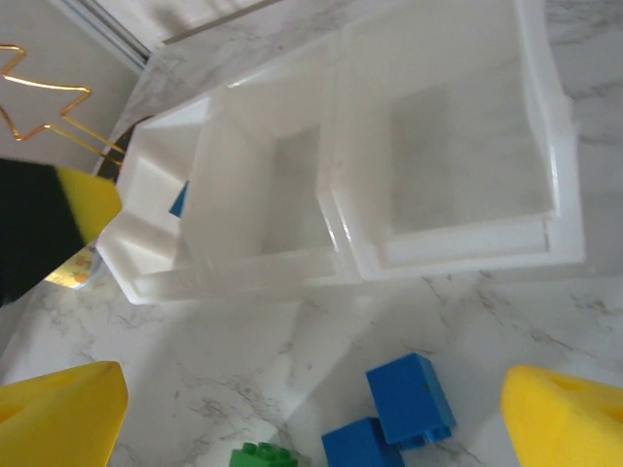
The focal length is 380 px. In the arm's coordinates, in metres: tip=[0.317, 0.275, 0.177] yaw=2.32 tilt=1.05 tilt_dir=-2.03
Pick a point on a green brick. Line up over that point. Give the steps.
Green brick: at (256, 451)
Spot straight below the gripper: (459, 422)
Error right in the picture ≈ -0.125 m
Error up in the picture ≈ -0.014 m
Picture right, in the arm's axes = (cos(yaw), sin(yaw)) = (cos(2.32), sin(2.32)) = (-0.681, 0.732)
Picture up, in the arm's axes = (-sin(yaw), cos(yaw)) = (-0.732, -0.681)
Move = error right · picture right + error up · picture up = -0.125 · (-0.681, 0.732) + (-0.014) · (-0.732, -0.681) = (0.095, -0.082) m
Target = tip + move = (0.317, 0.275) + (0.095, -0.082) = (0.412, 0.193) m
Length of the move = √(0.095² + (-0.082)²) = 0.125 m
Lined up already (within 0.02 m)? 0.125 ≥ 0.02, so no
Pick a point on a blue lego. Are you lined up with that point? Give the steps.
Blue lego: at (414, 411)
Spot straight below the gripper: (459, 422)
Error right in the picture ≈ -0.017 m
Error up in the picture ≈ 0.005 m
Picture right, in the arm's axes = (cos(yaw), sin(yaw)) = (cos(2.32), sin(2.32)) = (-0.681, 0.732)
Picture up, in the arm's axes = (-sin(yaw), cos(yaw)) = (-0.732, -0.681)
Move = error right · picture right + error up · picture up = -0.017 · (-0.681, 0.732) + 0.005 · (-0.732, -0.681) = (0.008, -0.016) m
Target = tip + move = (0.317, 0.275) + (0.008, -0.016) = (0.325, 0.259) m
Length of the move = √(0.008² + (-0.016)²) = 0.018 m
Lined up (within 0.02 m)? 0.018 < 0.02, so yes
